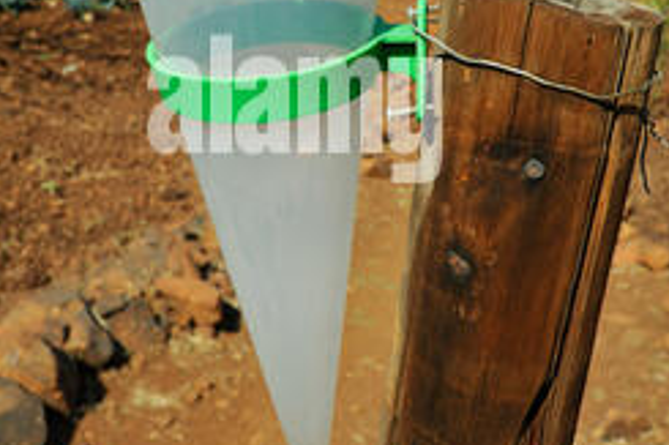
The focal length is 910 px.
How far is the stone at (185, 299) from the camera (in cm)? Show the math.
Edges: (156, 296), (221, 296)
Real size: about 26.0 cm
Apparent size = 221 - 156 = 65 px
Distance = focal length * real size / apparent size = 910 * 26.0 / 65 = 364.0 cm
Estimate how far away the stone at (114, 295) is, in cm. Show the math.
Edges: (96, 267), (122, 311)
Real size: about 21.1 cm
Apparent size = sqrt((122 - 96)^2 + (311 - 267)^2) = 51 px
Distance = focal length * real size / apparent size = 910 * 21.1 / 51 = 376.5 cm
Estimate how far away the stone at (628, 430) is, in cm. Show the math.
Edges: (601, 430), (650, 425)
Real size: about 17.5 cm
Apparent size = sqrt((650 - 601)^2 + (430 - 425)^2) = 49 px
Distance = focal length * real size / apparent size = 910 * 17.5 / 49 = 325.0 cm
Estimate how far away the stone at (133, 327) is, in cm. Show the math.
Edges: (129, 299), (158, 348)
Real size: about 22.6 cm
Apparent size = sqrt((158 - 129)^2 + (348 - 299)^2) = 57 px
Distance = focal length * real size / apparent size = 910 * 22.6 / 57 = 360.8 cm
